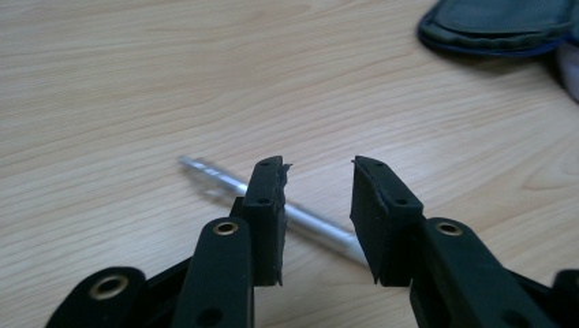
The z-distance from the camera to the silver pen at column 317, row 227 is 14.1 cm.
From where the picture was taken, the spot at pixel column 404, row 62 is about 22.8 cm away.
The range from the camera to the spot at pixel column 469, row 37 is 22.7 cm.
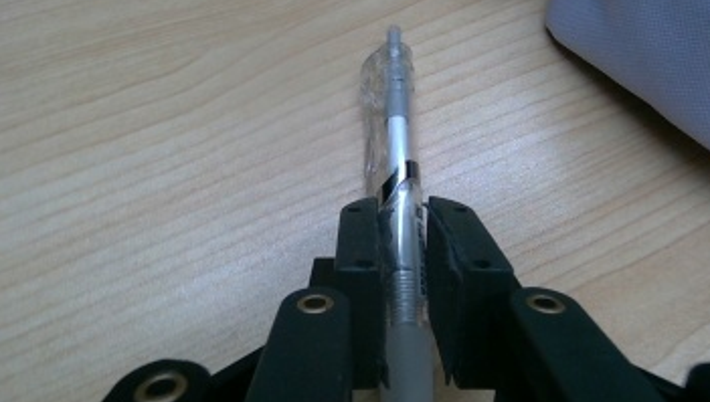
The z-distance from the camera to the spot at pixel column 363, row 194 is 11.5 cm.
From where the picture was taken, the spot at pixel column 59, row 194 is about 12.9 cm away.
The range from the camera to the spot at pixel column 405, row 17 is 15.6 cm.
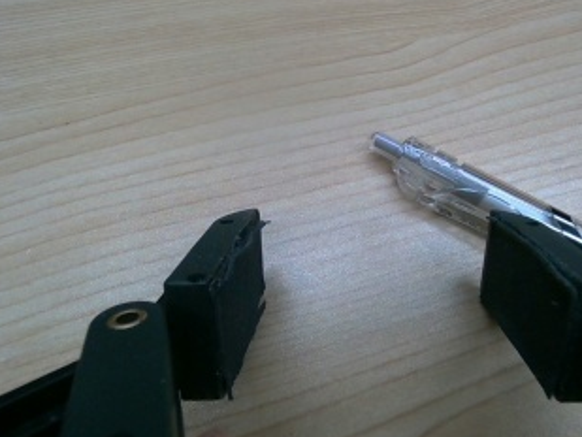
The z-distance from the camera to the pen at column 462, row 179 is 11.3 cm.
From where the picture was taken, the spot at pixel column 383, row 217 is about 11.8 cm away.
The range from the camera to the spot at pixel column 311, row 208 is 12.1 cm.
